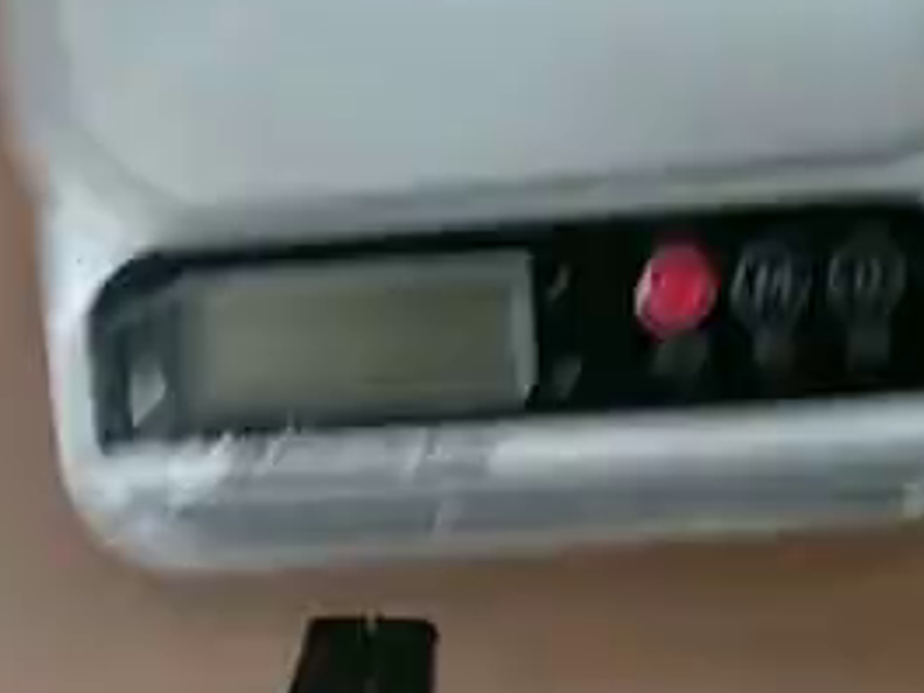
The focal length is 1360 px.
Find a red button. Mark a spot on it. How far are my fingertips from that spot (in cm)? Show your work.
Where the fingertips would meet: pixel (375, 691), depth ~ 15.6 cm
Red button: pixel (677, 285), depth ~ 20.9 cm
Ahead = object depth - fingertip depth = 20.9 - 15.6 = 5.3 cm
Right of the fingertips ~ 4.4 cm
Down from the fingertips ~ -4.5 cm
Straight-line distance = sqrt(ahead**2 + right**2 + down**2) = sqrt(5.3**2 + 4.4**2 + (-4.5)**2) = 8.2 cm
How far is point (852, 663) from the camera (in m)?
0.238
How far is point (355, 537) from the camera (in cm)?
21.7
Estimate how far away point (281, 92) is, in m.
0.190
